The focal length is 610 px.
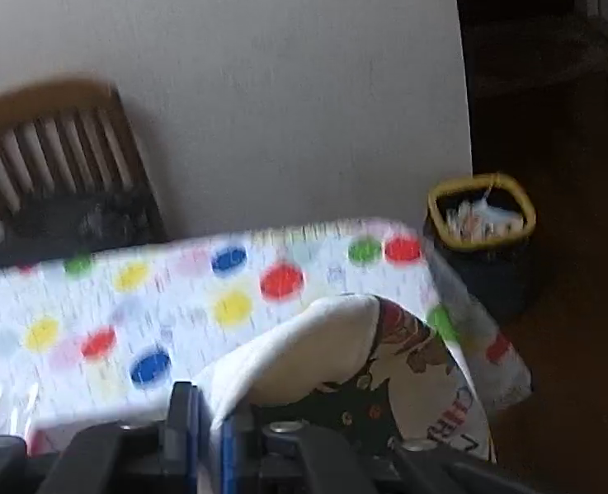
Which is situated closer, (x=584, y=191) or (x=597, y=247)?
(x=597, y=247)

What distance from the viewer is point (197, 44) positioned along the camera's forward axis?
3.973ft

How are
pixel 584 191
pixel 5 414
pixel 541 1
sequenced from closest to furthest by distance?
pixel 5 414, pixel 584 191, pixel 541 1

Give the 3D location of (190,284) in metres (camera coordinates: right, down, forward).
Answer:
(-0.117, 0.039, 0.628)

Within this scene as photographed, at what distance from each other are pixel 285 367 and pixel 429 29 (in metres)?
1.228

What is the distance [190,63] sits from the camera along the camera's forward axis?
1234 mm

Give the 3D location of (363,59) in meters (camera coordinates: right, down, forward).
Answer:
(0.133, -0.396, 1.267)

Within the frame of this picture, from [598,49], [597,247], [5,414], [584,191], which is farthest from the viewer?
[598,49]

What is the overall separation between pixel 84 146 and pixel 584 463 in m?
1.262

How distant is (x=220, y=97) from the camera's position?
129.1 cm

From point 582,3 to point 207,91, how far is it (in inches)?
90.88

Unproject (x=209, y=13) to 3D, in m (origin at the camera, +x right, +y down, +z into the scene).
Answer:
(-0.181, -0.474, 1.175)

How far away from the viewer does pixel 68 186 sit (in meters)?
1.340

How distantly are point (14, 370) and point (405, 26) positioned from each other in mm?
1022

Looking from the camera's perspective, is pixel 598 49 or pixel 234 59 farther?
pixel 598 49

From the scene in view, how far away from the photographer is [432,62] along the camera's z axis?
128.3 cm

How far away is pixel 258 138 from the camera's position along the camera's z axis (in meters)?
1.358

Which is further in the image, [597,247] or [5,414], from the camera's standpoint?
[597,247]

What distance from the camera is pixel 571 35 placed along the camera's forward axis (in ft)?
8.571

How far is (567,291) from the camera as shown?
4.872 feet

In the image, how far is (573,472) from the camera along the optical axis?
43.62 inches

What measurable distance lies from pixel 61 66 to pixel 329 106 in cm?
58.7

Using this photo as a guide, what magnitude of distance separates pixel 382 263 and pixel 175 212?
3.089 ft
